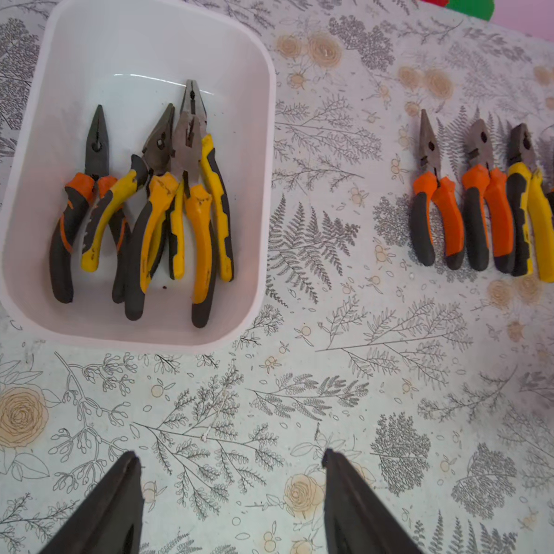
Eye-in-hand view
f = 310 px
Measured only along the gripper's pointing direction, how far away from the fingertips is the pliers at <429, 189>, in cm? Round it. Around 24 cm
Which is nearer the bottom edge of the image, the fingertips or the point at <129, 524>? The point at <129, 524>
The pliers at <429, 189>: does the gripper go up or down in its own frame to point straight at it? Up
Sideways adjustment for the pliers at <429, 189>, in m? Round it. Right: 0.18 m
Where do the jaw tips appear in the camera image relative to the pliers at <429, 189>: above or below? Below
